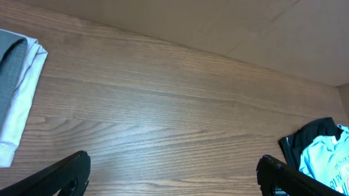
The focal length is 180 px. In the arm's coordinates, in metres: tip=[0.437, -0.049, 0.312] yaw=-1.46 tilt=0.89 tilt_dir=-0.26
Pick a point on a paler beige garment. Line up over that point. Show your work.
Paler beige garment: pixel (21, 101)
Spot straight below the gripper: (112, 161)
Error right in the picture ≈ -0.176 m
Error up in the picture ≈ 0.104 m
Picture right, in the arm's axes = (cos(yaw), sin(yaw)) = (cos(-1.46), sin(-1.46)) = (0.111, -0.994)
Picture up, in the arm's axes = (-sin(yaw), cos(yaw)) = (0.994, 0.111)
Move = error right × picture right + error up × picture up = -0.176 × (0.111, -0.994) + 0.104 × (0.994, 0.111) = (0.084, 0.186) m
Goal = tip + move = (0.437, -0.049) + (0.084, 0.186) = (0.521, 0.137) m
Distance to move = √(0.084² + 0.186²) = 0.204 m
Lined up before moving (within 0.02 m)? 0.204 ≥ 0.02, so no
